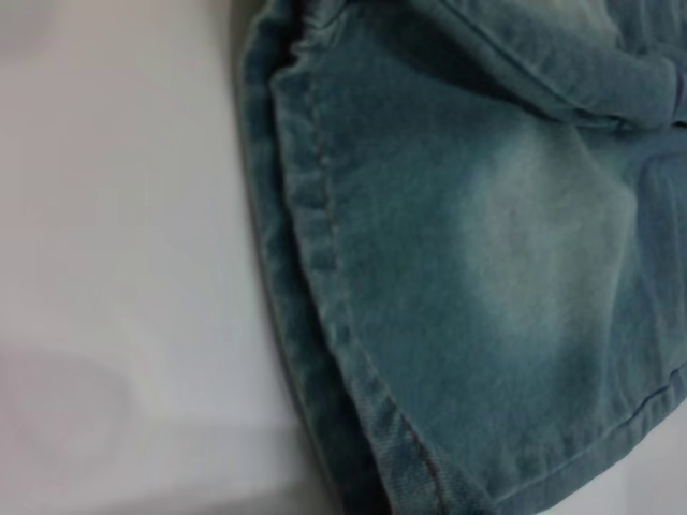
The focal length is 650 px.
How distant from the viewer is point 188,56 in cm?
15.7

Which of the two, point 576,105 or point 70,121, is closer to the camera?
point 70,121

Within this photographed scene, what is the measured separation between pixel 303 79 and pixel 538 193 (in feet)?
0.422

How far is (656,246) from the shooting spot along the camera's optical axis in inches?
13.89

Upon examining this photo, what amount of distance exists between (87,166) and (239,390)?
0.063 metres

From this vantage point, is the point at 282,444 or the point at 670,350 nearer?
the point at 282,444

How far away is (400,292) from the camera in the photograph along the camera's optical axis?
0.645 ft

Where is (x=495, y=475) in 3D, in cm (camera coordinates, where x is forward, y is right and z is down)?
(22.2, 5.4, 7.3)

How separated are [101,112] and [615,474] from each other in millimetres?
277

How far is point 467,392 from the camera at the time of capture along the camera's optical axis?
0.216m

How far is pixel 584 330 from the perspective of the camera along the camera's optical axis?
0.280 meters

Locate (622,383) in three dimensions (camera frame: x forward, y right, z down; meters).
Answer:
(0.308, 0.133, 0.058)

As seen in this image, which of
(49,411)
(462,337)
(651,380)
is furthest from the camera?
(651,380)

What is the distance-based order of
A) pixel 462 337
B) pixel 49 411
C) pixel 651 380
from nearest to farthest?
pixel 49 411
pixel 462 337
pixel 651 380

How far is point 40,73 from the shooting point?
13.2 cm

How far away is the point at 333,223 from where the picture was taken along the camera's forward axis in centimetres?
17.9

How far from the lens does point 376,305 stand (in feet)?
0.617

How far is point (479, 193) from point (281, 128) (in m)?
0.092

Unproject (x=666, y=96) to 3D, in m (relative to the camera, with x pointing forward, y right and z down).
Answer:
(0.291, 0.145, -0.072)

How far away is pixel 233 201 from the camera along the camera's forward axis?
0.163 metres

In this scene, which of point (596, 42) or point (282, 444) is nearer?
point (282, 444)

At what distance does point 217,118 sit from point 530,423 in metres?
0.160
